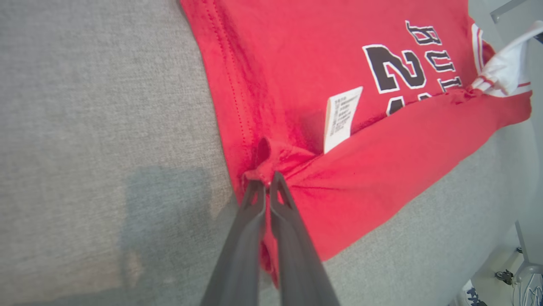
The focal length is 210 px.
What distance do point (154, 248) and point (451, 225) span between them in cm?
27.8

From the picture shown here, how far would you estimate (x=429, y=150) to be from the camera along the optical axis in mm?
197

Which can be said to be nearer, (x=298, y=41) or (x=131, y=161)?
(x=131, y=161)

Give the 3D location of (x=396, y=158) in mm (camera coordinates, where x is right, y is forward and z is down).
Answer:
(105, 174, -4)

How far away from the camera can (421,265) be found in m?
0.193

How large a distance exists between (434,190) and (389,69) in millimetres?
128

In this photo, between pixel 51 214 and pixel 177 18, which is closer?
pixel 51 214

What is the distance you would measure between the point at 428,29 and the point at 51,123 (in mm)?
338

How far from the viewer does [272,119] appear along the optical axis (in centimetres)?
12.9

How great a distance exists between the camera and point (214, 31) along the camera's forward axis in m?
0.120

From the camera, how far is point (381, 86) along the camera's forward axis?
178mm

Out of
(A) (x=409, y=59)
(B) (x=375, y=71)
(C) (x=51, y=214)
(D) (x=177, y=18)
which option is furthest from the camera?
(A) (x=409, y=59)

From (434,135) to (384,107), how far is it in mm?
72

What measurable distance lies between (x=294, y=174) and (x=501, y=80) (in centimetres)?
27.7

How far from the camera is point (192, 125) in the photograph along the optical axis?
0.111 m

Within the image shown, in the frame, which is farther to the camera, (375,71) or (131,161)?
(375,71)

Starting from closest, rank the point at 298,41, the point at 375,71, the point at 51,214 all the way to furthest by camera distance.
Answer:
the point at 51,214
the point at 298,41
the point at 375,71

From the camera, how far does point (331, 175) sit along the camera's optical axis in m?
0.141

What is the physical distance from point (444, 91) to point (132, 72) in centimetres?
28.6

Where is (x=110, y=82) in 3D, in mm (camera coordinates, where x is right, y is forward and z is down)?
(-78, 98, -39)

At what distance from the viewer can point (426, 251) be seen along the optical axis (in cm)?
19.8

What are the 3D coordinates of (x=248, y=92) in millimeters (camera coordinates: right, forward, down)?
(-14, 125, -42)

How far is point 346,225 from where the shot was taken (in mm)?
147
